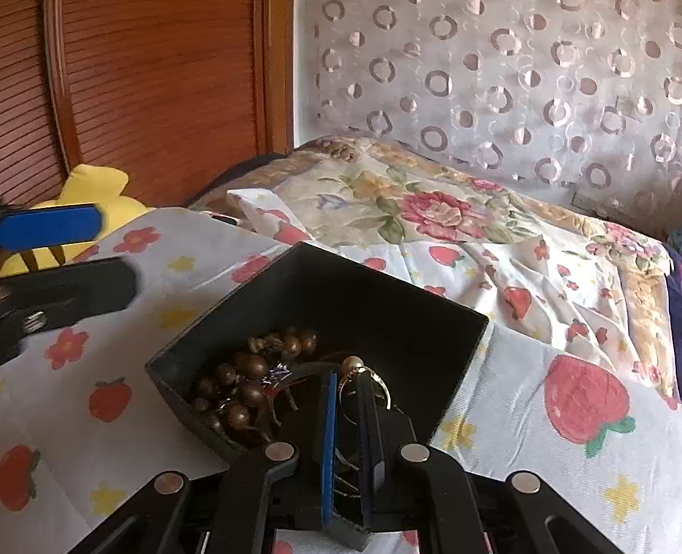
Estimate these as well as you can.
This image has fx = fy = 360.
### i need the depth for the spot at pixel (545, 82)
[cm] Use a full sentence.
Along the camera's viewing axis, the spot at pixel (545, 82) is 135.0cm out.

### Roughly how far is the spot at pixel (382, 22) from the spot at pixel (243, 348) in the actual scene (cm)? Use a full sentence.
The spot at pixel (243, 348) lies at a distance from the spot at pixel (382, 22) of about 197.7cm.

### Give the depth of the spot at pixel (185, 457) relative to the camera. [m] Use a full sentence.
The estimated depth of the spot at pixel (185, 457) from the camera is 0.165m.

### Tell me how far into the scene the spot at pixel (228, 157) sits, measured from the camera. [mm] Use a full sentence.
From the viewpoint of this photo, the spot at pixel (228, 157) is 1100mm away.

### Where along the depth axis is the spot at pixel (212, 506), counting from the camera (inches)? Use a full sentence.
The distance between the lens and the spot at pixel (212, 506) is 2.5in.

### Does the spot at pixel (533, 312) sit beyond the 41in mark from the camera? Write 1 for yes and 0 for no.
0

